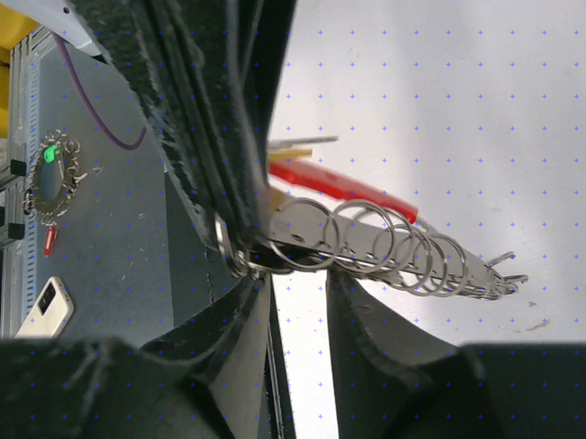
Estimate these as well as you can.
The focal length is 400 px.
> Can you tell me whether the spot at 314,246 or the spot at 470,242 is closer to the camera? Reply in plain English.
The spot at 314,246 is closer.
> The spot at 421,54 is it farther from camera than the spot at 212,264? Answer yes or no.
no
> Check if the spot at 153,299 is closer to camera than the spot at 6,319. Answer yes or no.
yes
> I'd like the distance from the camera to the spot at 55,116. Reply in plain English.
The spot at 55,116 sits about 73.2 centimeters away.
